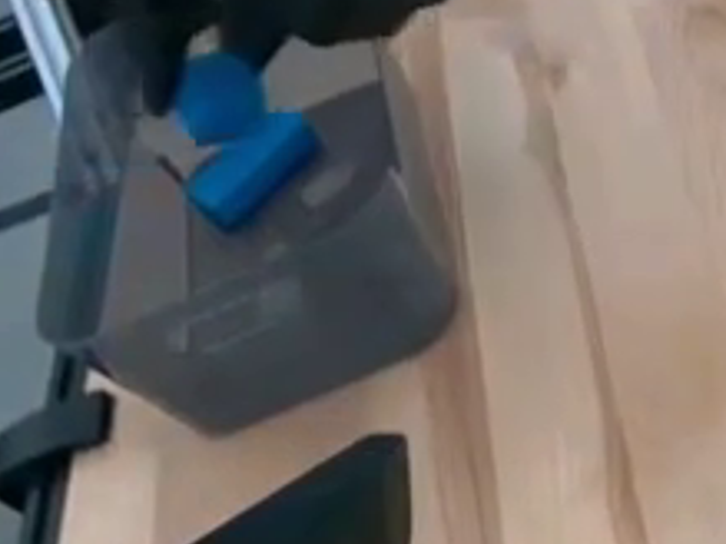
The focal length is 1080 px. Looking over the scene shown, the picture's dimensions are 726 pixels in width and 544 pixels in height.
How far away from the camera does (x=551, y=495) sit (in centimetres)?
35.6

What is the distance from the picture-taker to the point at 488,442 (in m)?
0.380

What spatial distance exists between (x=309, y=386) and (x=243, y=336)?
4.2 centimetres

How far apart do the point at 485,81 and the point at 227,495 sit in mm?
220

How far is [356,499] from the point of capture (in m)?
0.089

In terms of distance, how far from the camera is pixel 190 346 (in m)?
0.396

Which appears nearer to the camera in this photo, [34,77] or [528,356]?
[528,356]

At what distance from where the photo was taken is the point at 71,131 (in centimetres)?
49.0

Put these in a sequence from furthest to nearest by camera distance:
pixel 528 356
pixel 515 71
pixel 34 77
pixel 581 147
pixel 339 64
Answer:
pixel 34 77
pixel 339 64
pixel 515 71
pixel 581 147
pixel 528 356

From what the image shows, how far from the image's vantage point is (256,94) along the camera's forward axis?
46.3 centimetres

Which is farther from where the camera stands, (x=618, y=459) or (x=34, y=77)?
(x=34, y=77)

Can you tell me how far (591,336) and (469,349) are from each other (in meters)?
0.050

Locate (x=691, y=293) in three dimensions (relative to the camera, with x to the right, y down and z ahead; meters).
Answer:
(0.119, 0.008, 0.376)

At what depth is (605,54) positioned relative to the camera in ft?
1.564

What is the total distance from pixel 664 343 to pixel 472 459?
0.080 m

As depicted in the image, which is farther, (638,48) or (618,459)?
(638,48)

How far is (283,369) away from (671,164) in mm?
171

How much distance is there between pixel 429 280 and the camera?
1.322 ft

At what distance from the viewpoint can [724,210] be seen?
39.1 centimetres

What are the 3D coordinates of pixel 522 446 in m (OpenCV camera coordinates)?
(0.057, 0.061, 0.374)

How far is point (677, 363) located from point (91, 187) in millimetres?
260

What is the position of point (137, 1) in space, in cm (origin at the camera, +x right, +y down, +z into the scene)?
(-7.0, -8.8, 37.0)

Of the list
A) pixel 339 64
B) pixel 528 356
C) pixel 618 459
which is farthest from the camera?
pixel 339 64
